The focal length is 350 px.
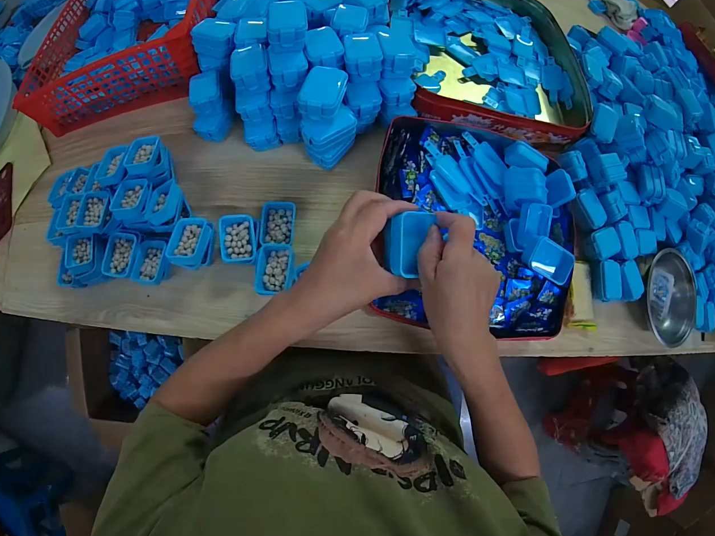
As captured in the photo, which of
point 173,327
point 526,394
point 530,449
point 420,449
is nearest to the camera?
point 420,449

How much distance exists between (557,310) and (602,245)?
0.140 meters

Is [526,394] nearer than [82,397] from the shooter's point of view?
No

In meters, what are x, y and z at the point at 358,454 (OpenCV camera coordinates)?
(0.001, 0.144, 0.241)

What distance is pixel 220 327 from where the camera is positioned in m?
0.416

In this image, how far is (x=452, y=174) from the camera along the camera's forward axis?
40.5cm

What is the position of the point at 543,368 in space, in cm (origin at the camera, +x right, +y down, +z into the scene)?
(46.7, 23.9, 75.1)

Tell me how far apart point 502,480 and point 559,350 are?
210mm

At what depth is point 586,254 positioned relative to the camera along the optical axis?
43.2 centimetres

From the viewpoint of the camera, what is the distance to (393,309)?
402 mm

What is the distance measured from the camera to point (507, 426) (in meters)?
0.302

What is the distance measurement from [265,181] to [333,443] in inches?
13.33

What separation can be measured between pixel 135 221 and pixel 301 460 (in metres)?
0.350

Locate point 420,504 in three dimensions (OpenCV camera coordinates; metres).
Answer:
(0.048, 0.172, 0.208)

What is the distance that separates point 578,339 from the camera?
42.8 cm

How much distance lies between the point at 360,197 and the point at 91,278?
0.355 m

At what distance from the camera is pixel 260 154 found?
1.477 ft

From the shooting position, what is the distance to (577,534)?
92.2 cm

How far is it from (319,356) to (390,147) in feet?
0.905

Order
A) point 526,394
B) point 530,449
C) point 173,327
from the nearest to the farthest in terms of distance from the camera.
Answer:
point 530,449 < point 173,327 < point 526,394

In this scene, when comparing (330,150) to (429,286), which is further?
(330,150)

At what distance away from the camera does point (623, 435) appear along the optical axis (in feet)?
2.238

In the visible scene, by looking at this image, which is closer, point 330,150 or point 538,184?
point 538,184
